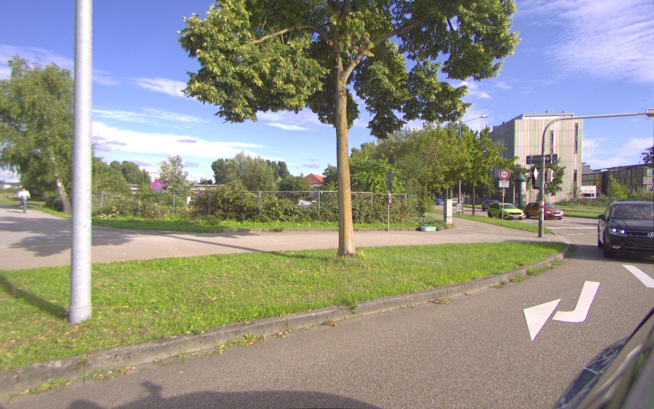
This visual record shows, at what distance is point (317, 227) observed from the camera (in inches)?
599

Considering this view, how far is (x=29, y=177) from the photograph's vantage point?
1096 inches

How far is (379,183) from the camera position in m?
23.2

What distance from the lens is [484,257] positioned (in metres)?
8.65

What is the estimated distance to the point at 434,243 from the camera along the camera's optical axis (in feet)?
37.4

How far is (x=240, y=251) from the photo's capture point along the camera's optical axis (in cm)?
901

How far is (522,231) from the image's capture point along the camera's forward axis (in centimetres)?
1739

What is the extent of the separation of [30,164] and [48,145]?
2.29m

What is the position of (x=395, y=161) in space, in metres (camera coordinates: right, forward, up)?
(5.71, 26.51, 2.96)

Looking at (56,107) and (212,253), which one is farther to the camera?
(56,107)

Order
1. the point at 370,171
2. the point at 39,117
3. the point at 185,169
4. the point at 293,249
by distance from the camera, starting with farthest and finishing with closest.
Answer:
1. the point at 185,169
2. the point at 39,117
3. the point at 370,171
4. the point at 293,249

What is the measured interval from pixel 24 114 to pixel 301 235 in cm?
2470

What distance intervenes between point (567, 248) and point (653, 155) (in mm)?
44619

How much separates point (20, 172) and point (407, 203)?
32.3 m

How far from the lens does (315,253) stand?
347 inches

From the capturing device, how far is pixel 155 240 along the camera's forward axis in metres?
10.4

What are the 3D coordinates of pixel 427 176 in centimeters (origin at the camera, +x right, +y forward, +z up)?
(887, 2868, 196)

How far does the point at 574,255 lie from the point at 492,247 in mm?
2336

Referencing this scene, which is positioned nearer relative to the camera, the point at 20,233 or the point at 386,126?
the point at 386,126

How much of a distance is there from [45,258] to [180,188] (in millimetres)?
70312

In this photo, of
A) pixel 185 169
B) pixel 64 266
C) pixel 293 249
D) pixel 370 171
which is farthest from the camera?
pixel 185 169

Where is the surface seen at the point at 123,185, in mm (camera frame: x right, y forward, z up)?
(-24611, 41860, 1827)
